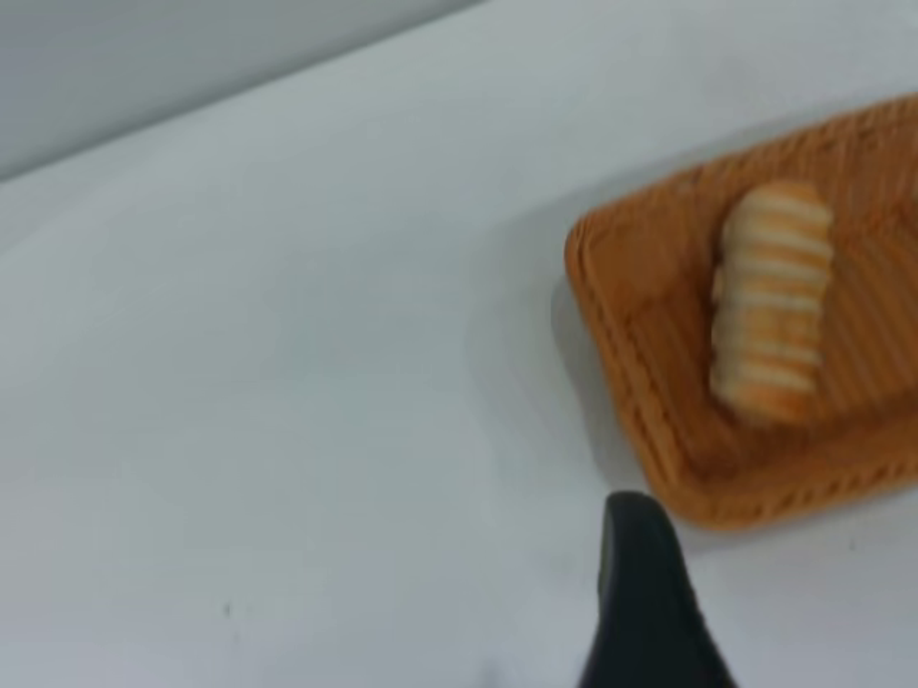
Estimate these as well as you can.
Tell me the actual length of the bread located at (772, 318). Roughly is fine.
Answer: 15 cm
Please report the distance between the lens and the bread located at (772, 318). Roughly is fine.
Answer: 51 cm
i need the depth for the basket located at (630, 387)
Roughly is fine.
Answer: 47 cm
